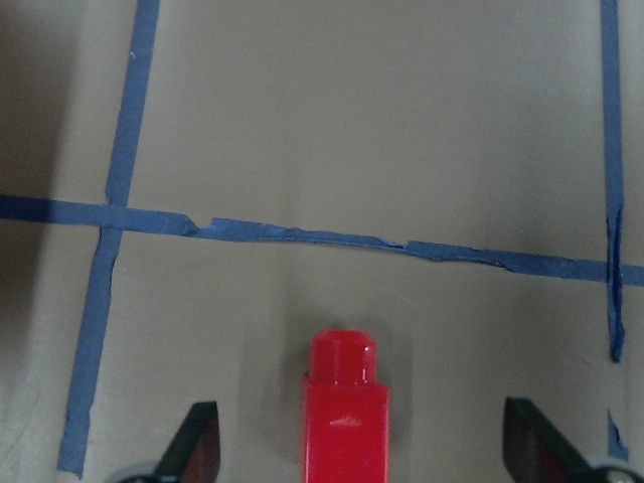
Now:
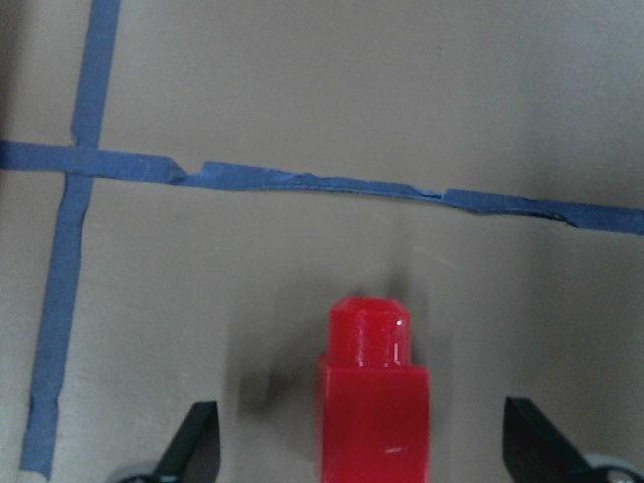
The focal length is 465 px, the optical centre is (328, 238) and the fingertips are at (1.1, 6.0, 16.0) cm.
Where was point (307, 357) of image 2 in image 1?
[293, 377]
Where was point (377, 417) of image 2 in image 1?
[349, 426]
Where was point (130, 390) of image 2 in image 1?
[149, 404]
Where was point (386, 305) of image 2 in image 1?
[357, 335]
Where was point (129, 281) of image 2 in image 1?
[150, 315]
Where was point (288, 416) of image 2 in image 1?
[278, 426]
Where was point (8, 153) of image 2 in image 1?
[54, 210]
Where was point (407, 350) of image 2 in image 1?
[373, 372]
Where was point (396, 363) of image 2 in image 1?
[365, 382]
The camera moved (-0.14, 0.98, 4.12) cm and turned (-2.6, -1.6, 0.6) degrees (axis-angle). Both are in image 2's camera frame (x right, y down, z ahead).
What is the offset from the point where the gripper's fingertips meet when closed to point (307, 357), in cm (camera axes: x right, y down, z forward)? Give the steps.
Match in image 1: (293, 377)
Lens distortion: small
Without the rotation = (293, 377) rotated by (2.6, 1.6, -0.6) degrees = (308, 354)
Disparity in y = 354 - 357 = -3 px, too small to triangulate
Estimated depth: about 16.6 cm
Right of the camera = (x - centre x) * depth / focal length = (307 - 328) * 16.6 / 465 = -0.7 cm
Down from the camera = (y - centre y) * depth / focal length = (357 - 238) * 16.6 / 465 = 4.2 cm
From the fingertips = (right, down, depth) - fingertips = (-0.7, 4.2, 16.6) - (1.1, 6.0, 16.0) = (-1.8, -1.8, 0.6) cm
Between the fingers? maybe
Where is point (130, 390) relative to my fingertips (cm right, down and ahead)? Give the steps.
Match in image 1: (149, 404)
Lens distortion: small
Without the rotation = (149, 404) rotated by (2.6, 1.6, -0.6) degrees = (168, 381)
Disparity in x = 168 - 130 = 38 px
Pixels from centre = 168 - 328 = -160 px
Depth = (focal length * move right - pixels from centre * move ahead) / disparity = (465 * (-0.14) - (-160) * 4.12) / 38 = (-65.1 - (-659.2)) / 38 = 594.1 / 38 = 15.6 cm
Right of the camera = (x - centre x) * depth / focal length = (130 - 328) * 15.6 / 465 = -6.6 cm
Down from the camera = (y - centre y) * depth / focal length = (390 - 238) * 15.6 / 465 = 5.1 cm
From the fingertips = (right, down, depth) - fingertips = (-6.6, 5.1, 15.6) - (1.1, 6.0, 16.0) = (-7.7, -0.9, -0.4) cm
Between the fingers? no
